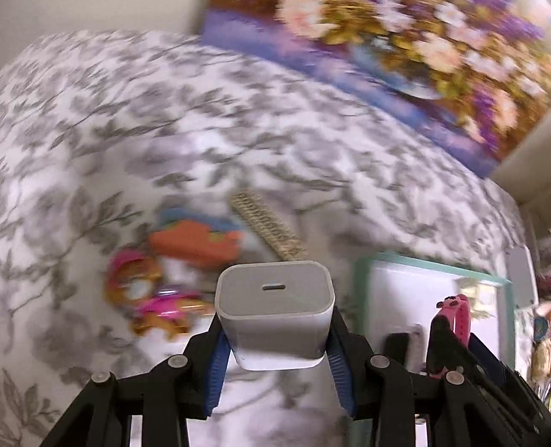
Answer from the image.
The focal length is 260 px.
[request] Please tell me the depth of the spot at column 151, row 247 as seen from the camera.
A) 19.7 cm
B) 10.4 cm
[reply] A
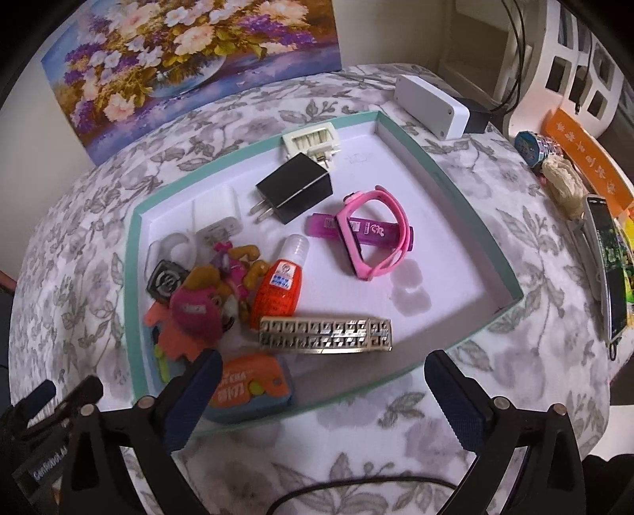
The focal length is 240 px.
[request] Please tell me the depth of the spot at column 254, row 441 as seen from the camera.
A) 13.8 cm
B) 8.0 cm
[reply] A
